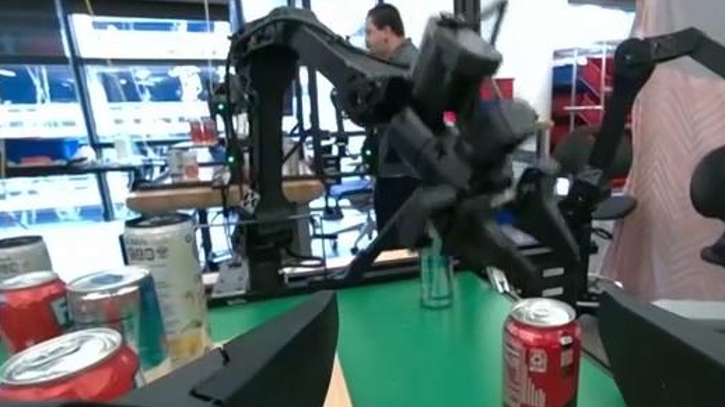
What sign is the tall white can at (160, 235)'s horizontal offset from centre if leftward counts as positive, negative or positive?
positive
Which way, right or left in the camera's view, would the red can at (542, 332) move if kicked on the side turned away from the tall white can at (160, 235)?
left
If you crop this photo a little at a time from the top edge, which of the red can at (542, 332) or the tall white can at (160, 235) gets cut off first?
the tall white can
